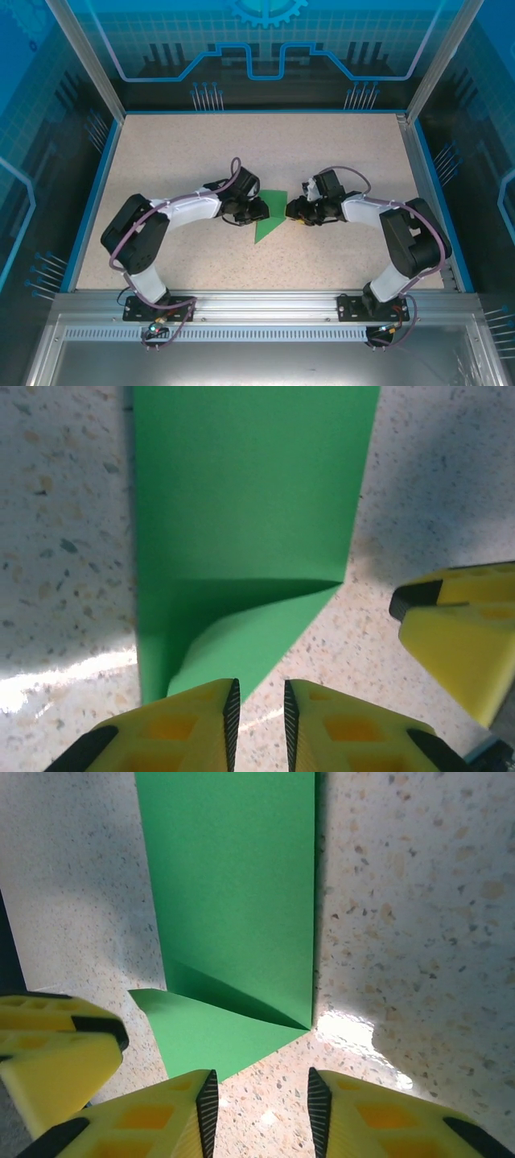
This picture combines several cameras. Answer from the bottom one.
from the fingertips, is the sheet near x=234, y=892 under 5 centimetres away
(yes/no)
no

